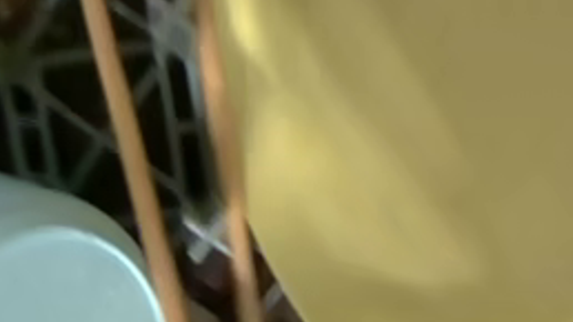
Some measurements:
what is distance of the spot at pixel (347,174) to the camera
19.7 cm.
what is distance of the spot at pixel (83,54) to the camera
23.9 cm.
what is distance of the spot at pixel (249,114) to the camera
23.0 cm.
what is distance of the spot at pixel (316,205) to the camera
20.8 cm.
